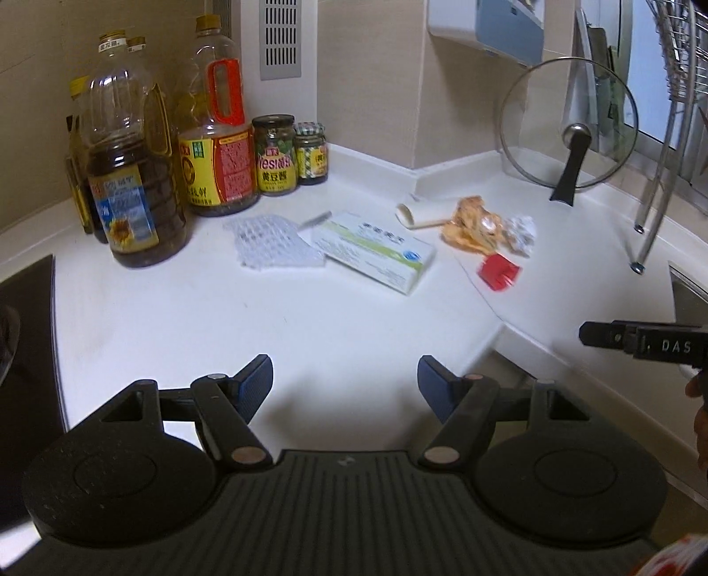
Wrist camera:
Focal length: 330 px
What depth does the camera see the white paper tube at (421, 215) at?
a) 42 cm
b) 21 cm
Answer: a
What depth does the camera see the white-green carton at (376, 251) at?
a) 23 cm
b) 33 cm
c) 16 cm
Answer: b
What depth does the camera see the spot at pixel (105, 318) at?
a) 28 cm
b) 13 cm
Answer: a
What depth does the camera see the white corner counter at (310, 319) at?
a) 45 cm
b) 30 cm
Answer: b
What depth does the camera see the orange wrapper at (471, 224) at?
a) 73 cm
b) 10 cm
c) 38 cm
d) 20 cm
Answer: c
What depth does the camera see the crumpled white paper ball at (522, 235) at?
a) 38 cm
b) 19 cm
Answer: a
Please report the distance between the lens and the red cap at (498, 271).
a) 18 cm
b) 33 cm
c) 59 cm
d) 107 cm
Answer: b
